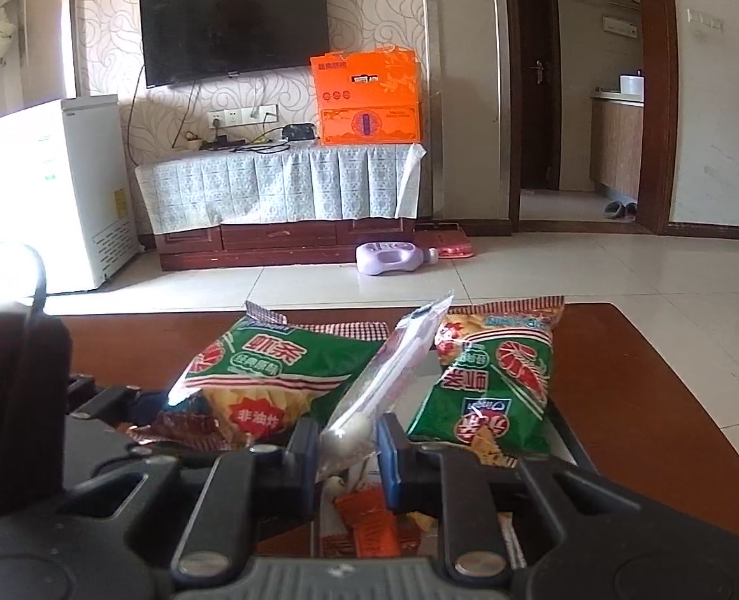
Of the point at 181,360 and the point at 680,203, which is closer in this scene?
the point at 181,360

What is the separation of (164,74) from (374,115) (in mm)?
1249

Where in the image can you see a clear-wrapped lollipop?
[387, 367]

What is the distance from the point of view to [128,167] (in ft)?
8.155

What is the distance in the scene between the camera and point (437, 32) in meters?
2.165

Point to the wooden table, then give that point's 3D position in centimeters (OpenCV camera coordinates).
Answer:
[655, 367], at (31.5, 7.2, 44.8)

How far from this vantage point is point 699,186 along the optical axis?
8.080ft

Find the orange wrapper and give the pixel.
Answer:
(368, 527)

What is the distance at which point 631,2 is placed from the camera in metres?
3.085

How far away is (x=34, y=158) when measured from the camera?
1761mm

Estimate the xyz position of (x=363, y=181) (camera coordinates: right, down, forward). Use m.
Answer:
(-0.024, -0.525, 2.049)

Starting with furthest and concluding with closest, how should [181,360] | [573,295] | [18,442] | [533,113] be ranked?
[533,113]
[573,295]
[181,360]
[18,442]

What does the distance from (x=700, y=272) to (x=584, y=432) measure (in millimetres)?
2302

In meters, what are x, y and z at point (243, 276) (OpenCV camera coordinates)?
(-0.593, -0.115, 2.185)

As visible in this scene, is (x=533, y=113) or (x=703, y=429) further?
(x=533, y=113)

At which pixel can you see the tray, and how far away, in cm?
(569, 431), 31.0 cm

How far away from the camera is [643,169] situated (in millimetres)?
2674

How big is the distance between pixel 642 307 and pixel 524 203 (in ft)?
5.696

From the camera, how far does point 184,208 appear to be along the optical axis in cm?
215.0

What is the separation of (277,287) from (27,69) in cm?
232.2

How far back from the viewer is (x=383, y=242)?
85.28 inches
